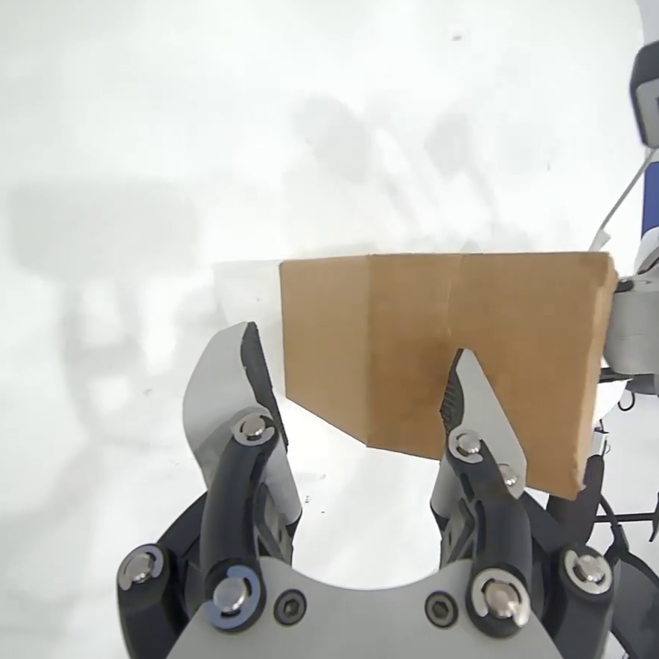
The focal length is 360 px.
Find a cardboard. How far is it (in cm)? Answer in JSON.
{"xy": [374, 330], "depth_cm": 14.4}
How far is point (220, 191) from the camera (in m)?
0.174
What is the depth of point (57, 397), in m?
0.147
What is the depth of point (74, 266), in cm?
14.4
